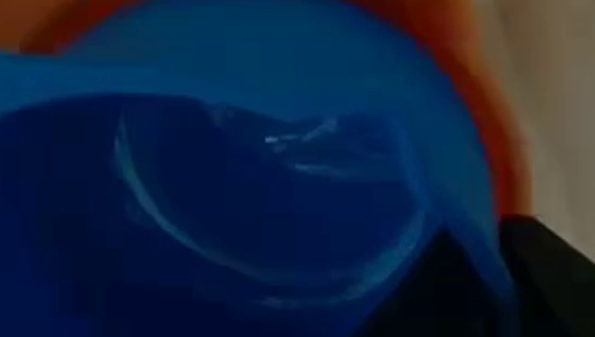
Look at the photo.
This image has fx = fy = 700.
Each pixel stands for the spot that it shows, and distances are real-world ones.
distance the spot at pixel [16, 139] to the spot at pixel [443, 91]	8 cm
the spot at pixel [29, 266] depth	13 cm
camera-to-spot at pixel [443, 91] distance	15 cm
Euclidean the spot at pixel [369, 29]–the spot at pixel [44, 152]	6 cm
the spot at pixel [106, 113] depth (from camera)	14 cm
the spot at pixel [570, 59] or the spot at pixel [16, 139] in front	the spot at pixel [16, 139]
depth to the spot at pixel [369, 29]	14 cm
